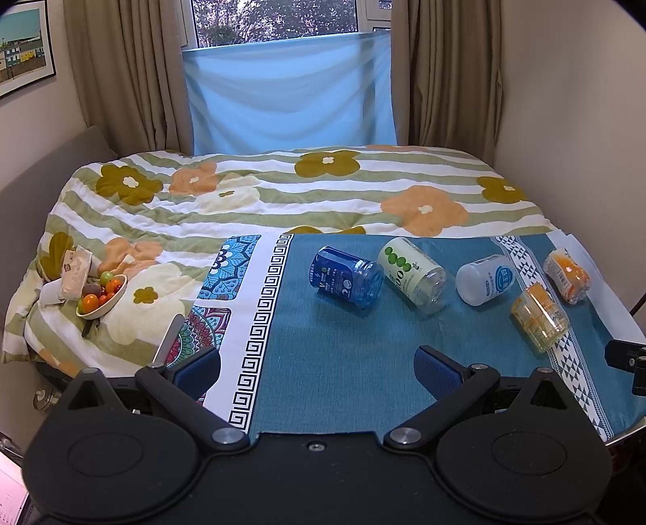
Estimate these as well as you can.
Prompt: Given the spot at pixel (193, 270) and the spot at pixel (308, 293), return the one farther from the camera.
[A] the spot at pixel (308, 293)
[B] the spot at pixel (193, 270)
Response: B

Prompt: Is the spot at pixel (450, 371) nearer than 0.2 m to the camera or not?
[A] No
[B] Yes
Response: B

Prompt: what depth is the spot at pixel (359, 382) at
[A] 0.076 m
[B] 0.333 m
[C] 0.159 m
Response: B

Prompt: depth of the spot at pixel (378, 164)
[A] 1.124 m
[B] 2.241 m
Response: A

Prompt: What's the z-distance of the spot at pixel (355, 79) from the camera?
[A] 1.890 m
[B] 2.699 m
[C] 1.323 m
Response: C

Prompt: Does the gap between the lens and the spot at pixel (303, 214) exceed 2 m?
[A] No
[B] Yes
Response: A

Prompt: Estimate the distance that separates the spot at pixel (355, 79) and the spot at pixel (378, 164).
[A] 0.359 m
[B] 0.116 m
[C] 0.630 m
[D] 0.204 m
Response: C

